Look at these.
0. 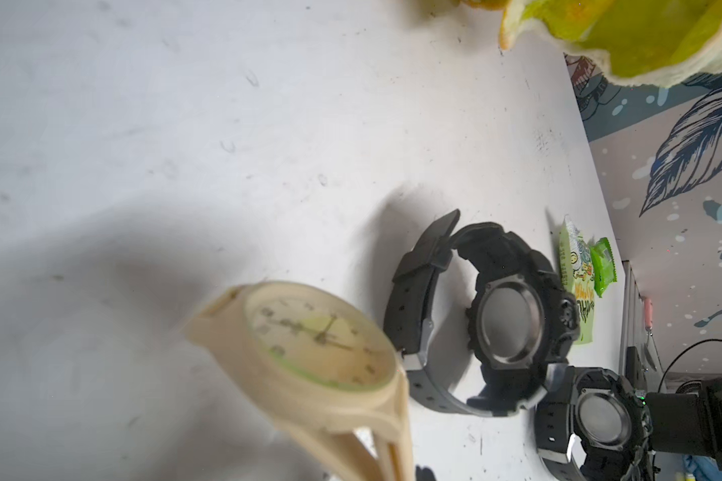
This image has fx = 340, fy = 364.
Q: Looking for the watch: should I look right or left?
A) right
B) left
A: A) right
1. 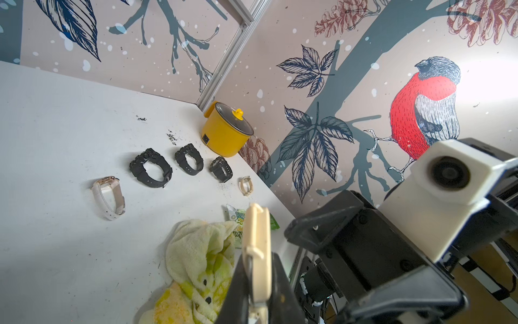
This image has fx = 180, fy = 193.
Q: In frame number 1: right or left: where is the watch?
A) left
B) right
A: A) left
